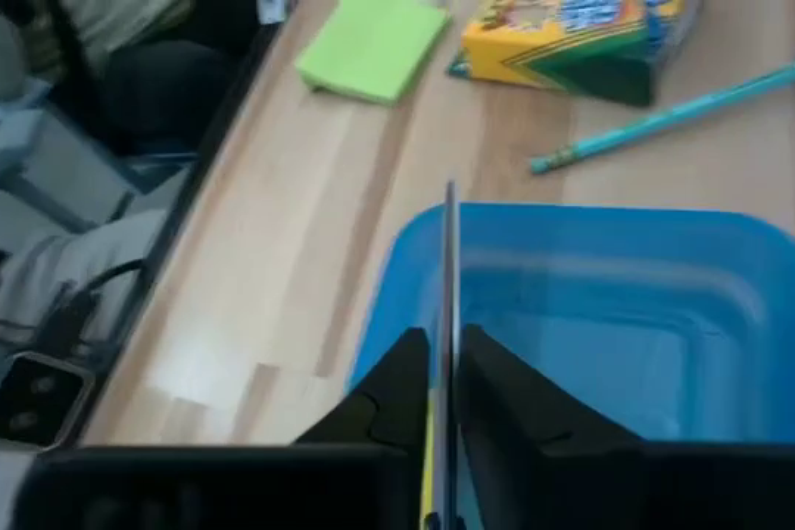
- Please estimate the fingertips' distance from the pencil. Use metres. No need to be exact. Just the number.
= 0.20
